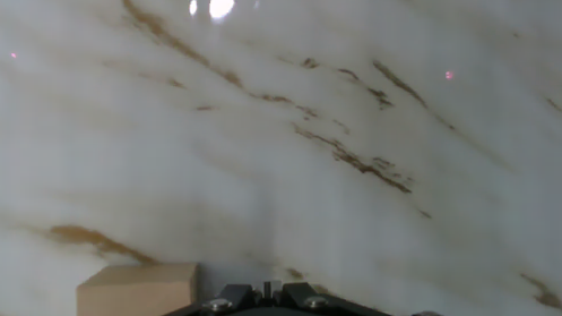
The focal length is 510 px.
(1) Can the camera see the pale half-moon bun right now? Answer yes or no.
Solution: No.
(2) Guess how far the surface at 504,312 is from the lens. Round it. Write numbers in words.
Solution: Thirty-four centimetres.
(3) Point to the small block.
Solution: 136,306
